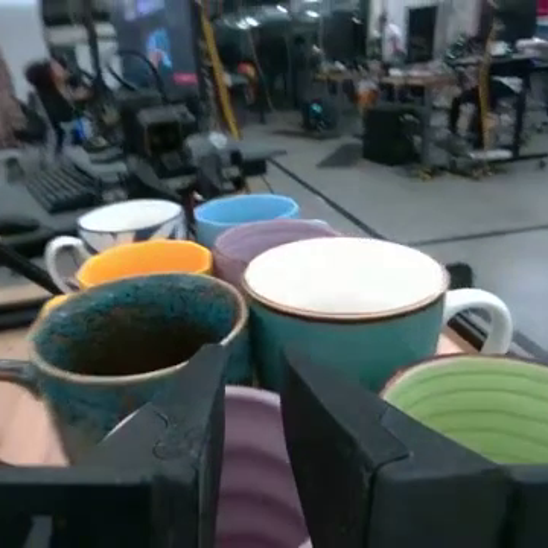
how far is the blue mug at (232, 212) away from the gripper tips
approximately 35.4cm
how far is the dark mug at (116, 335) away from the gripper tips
approximately 17.2cm
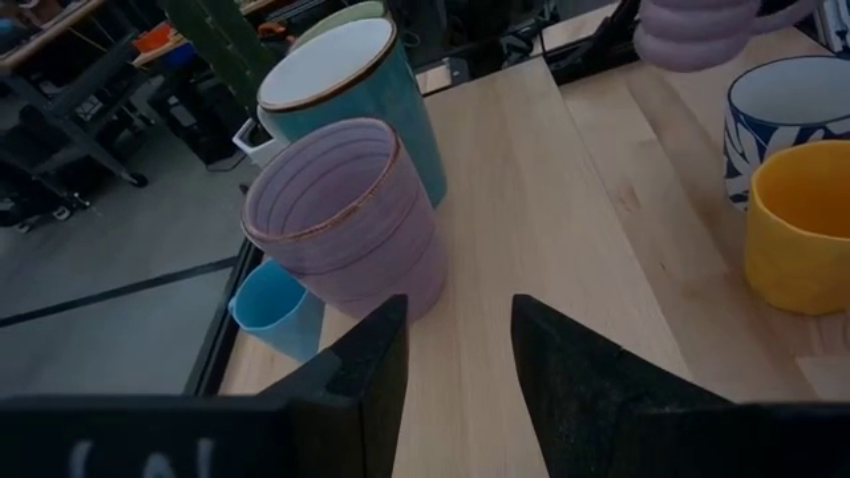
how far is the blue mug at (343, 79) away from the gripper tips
approximately 16.7cm
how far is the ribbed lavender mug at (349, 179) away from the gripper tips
approximately 15.2cm
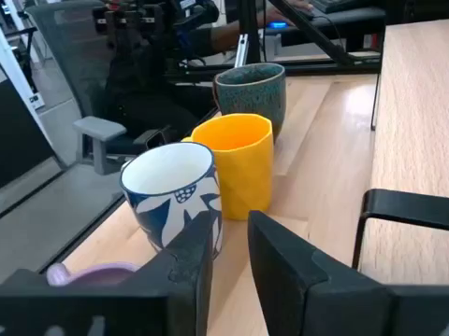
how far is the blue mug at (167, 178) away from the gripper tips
approximately 17.4cm
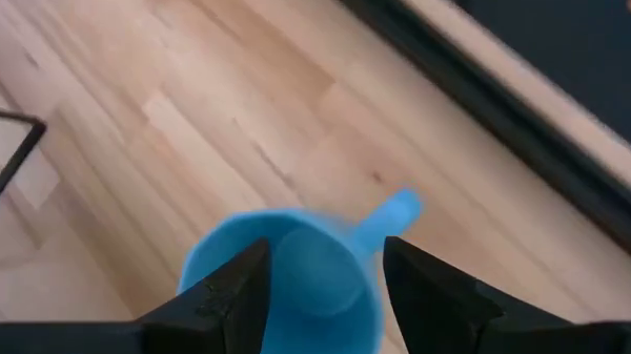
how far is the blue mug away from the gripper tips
approximately 12.9cm
